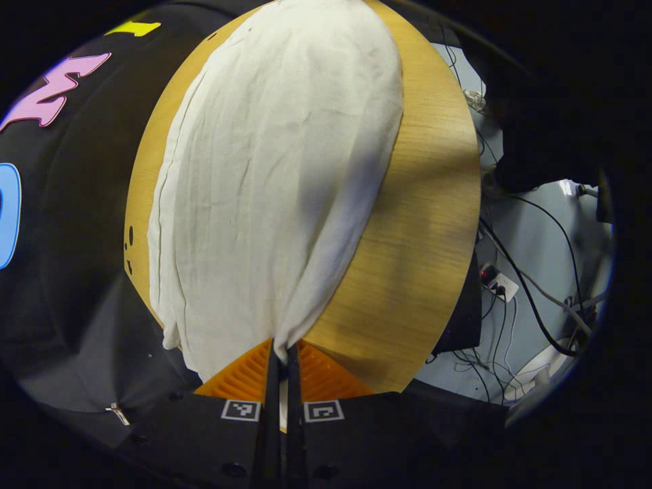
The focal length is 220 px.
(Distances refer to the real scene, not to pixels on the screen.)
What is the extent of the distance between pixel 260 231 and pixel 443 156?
0.127 metres

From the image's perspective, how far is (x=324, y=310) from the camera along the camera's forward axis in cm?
12.8

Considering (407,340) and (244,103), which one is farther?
(244,103)

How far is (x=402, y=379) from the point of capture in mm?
104

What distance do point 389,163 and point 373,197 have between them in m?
0.024

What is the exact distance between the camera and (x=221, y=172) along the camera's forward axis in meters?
0.164

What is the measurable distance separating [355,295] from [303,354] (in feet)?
0.174

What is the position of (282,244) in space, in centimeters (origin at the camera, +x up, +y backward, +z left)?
(0.0, -13.7, 2.8)

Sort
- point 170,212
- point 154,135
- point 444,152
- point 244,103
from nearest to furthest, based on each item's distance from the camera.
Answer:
point 444,152
point 244,103
point 170,212
point 154,135

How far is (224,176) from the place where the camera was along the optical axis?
0.163m

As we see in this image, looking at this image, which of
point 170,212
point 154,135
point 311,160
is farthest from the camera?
point 154,135

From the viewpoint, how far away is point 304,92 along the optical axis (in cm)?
12.5

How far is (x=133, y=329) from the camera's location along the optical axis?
17.20 inches

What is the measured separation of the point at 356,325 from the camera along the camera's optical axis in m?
0.120

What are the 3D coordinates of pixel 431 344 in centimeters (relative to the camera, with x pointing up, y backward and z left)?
(-6.1, -9.8, -6.1)

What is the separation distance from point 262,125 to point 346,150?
81 mm

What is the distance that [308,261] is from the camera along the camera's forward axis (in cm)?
12.7

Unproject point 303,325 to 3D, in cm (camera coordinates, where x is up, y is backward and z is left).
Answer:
(-5.9, -12.9, 1.3)

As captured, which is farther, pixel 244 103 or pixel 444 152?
pixel 244 103

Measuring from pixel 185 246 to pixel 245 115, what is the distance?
0.512 ft

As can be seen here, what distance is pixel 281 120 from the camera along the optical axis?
0.135 m

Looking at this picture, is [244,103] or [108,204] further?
[108,204]

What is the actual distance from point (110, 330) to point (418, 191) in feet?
2.695
